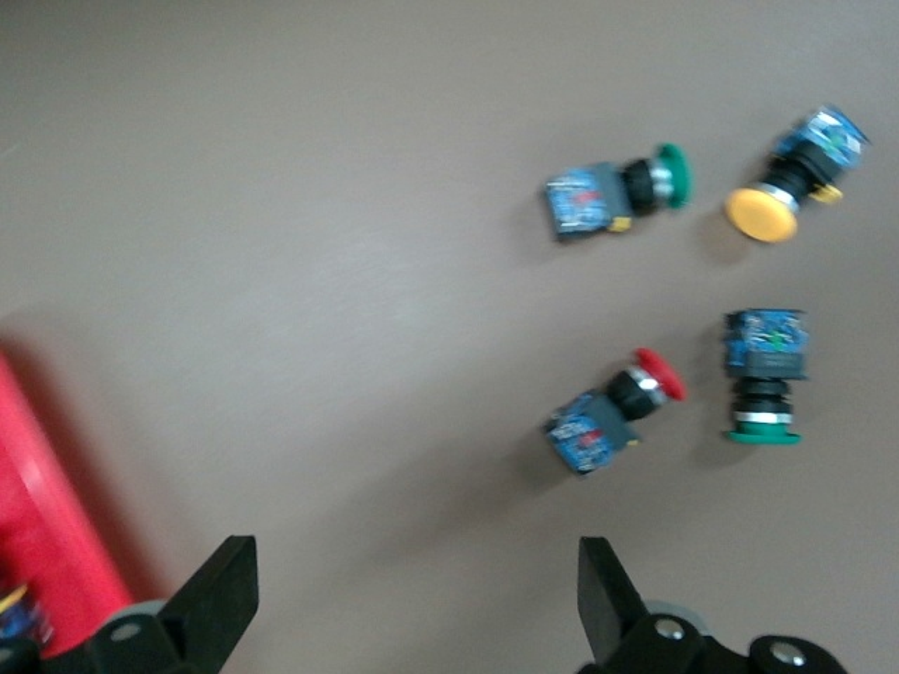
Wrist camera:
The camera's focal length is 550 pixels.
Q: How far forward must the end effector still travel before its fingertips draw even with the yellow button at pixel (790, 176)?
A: 158 mm.
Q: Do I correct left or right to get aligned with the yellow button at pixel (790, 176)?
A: Right.
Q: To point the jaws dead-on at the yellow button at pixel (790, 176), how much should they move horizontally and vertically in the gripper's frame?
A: Right by 202 mm and up by 144 mm.
